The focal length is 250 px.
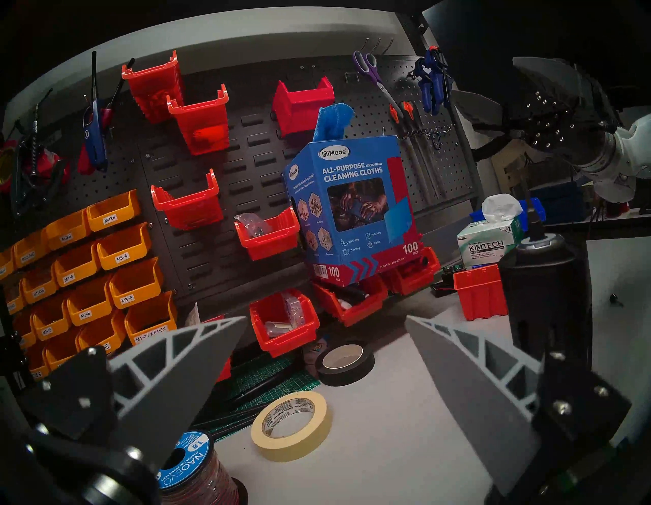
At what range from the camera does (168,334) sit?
0.077 meters

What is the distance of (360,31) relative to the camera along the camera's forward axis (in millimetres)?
782

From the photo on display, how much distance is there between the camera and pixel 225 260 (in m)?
0.545

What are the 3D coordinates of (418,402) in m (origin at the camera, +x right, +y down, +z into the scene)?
(0.127, 0.200, 0.312)

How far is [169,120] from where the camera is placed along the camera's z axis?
1.648 ft

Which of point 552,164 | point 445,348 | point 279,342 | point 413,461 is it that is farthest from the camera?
point 552,164

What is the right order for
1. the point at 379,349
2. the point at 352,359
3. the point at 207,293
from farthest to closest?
1. the point at 207,293
2. the point at 379,349
3. the point at 352,359

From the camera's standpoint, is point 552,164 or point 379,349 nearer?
point 379,349

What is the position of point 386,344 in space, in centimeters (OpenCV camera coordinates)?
(12.6, 18.5, 49.5)

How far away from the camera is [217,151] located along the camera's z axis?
54.0 cm

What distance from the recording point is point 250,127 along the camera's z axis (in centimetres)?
56.5

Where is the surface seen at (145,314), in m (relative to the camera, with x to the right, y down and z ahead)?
(-0.361, 0.123, 0.456)

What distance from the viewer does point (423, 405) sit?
1.000ft

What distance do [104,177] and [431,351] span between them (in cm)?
67.8

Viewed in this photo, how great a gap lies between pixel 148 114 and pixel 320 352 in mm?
607

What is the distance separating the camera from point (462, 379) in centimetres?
7.1

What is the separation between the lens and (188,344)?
8.2cm

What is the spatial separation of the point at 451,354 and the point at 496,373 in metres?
0.015

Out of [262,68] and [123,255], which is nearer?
[123,255]

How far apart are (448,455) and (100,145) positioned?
68.4 centimetres

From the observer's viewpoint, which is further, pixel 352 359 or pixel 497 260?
pixel 497 260

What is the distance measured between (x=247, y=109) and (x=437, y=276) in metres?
0.709

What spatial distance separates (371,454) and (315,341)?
1.082ft
